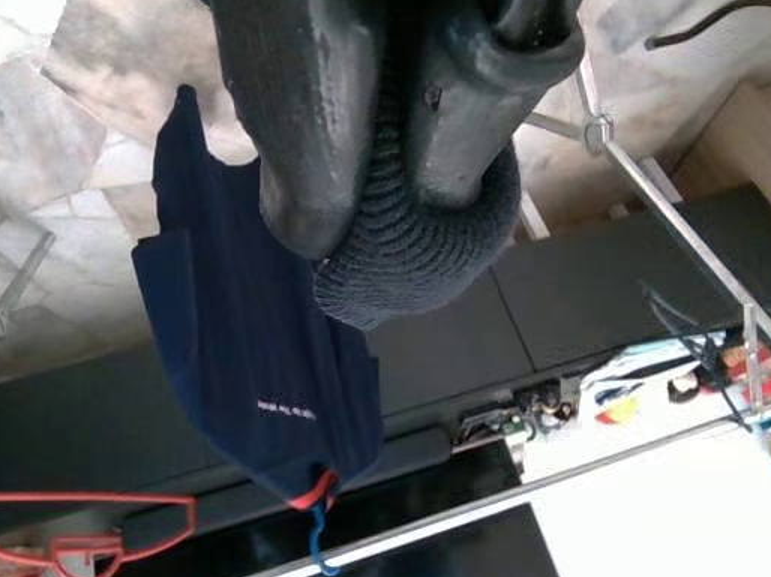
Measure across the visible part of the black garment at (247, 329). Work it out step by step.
True span ≈ 51.9 cm
Endpoints: (155, 177), (341, 482)
Span in the image = √((341 − 155)² + (482 − 177)²) = 357 px
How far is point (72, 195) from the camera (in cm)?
119.2
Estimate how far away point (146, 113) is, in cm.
106.8
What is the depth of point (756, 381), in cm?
85.7
